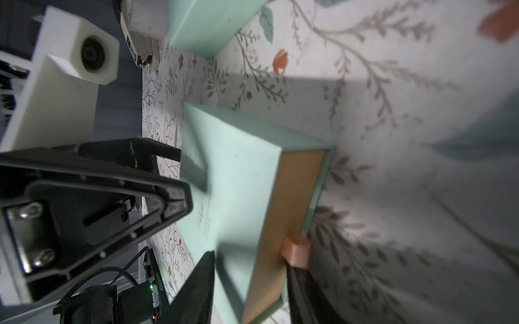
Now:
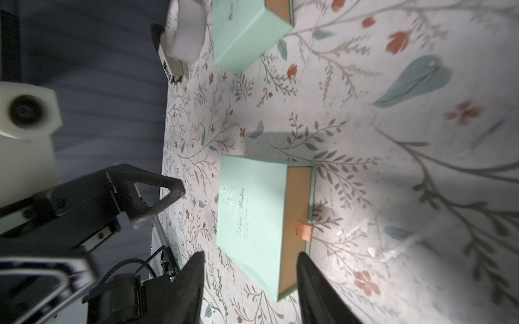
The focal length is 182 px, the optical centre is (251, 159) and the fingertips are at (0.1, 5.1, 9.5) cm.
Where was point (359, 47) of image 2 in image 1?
[410, 24]
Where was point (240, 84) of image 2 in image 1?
[212, 74]
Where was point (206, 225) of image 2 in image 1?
[181, 242]
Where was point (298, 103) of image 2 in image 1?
[288, 116]
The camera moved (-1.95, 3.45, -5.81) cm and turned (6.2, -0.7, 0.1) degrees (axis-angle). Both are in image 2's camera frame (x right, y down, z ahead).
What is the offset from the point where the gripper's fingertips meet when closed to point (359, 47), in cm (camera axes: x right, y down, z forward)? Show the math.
In image 1: (410, 24)
Lens distortion: small
With the camera's turn undone = (410, 24) rotated by (-6.2, 0.7, -0.1) degrees = (402, 51)
Shift in x = 402 - 359 = 43 px
Pixels from centre = 402 - 251 = 151 px
Depth = (focal length * move right - pixels from centre * move ahead) / shift = (182 * (-1.95) - 151 * (-5.81)) / 43 = (-354.9 - (-877.31)) / 43 = 522.41 / 43 = 12.1 cm
Right of the camera: about 7.2 cm
Down from the camera: about -6.9 cm
Offset = (right, down, depth) - fingertips = (7.2, -6.9, 12.1) - (0.1, 5.1, 9.5) = (7.1, -12.0, 2.6) cm
If I closed now, would that point be between the fingertips? no
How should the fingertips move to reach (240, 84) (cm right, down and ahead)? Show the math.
In image 1: (212, 74)
Lens distortion: small
With the camera's turn undone = (212, 74) rotated by (-6.2, 0.7, -0.1) degrees = (216, 97)
Shift in x = 216 - 240 = -24 px
Pixels from centre = 216 - 251 = -35 px
Depth = (focal length * move right - pixels from centre * move ahead) / shift = (182 * (-1.95) - (-35) * (-5.81)) / (-24) = (-354.9 - 203.35) / (-24) = -558.25 / (-24) = 23.3 cm
Right of the camera: about -1.4 cm
Down from the camera: about -8.8 cm
Offset = (right, down, depth) - fingertips = (-1.4, -8.8, 23.3) - (0.1, 5.1, 9.5) = (-1.5, -13.9, 13.8) cm
If I closed now, would that point be between the fingertips? no
